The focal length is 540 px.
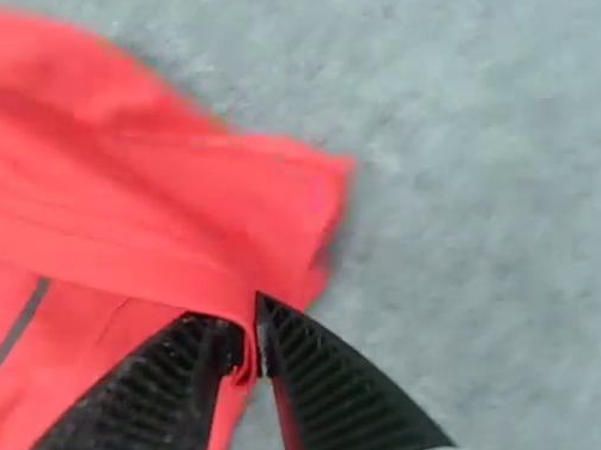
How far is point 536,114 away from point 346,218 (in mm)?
100

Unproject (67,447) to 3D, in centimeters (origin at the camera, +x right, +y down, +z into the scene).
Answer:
(-3.5, 3.4, 8.1)

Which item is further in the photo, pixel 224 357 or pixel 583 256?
pixel 583 256

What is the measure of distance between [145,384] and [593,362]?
0.776 feet

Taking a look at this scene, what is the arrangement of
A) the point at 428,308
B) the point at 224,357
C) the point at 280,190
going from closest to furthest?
the point at 224,357 < the point at 280,190 < the point at 428,308

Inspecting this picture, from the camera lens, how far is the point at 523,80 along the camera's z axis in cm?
24.8

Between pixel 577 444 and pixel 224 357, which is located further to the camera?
pixel 577 444

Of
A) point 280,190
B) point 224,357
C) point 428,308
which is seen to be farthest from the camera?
point 428,308

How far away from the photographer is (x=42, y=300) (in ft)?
0.624

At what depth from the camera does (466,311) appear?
0.245 metres

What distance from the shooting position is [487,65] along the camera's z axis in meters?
0.243

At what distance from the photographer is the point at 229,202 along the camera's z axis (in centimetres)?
19.2

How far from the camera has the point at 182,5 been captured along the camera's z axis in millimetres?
211

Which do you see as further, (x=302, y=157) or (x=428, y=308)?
(x=428, y=308)

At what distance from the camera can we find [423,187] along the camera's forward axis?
0.238 m

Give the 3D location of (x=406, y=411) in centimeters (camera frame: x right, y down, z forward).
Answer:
(1.8, 3.1, 9.3)

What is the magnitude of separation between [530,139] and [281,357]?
18.6cm

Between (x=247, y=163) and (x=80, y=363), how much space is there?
9.3 centimetres

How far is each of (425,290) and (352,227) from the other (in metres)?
0.043

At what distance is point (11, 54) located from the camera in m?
0.171

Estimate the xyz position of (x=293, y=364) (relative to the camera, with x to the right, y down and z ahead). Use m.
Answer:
(-0.001, 0.028, 0.109)

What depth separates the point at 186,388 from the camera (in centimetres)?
10.0
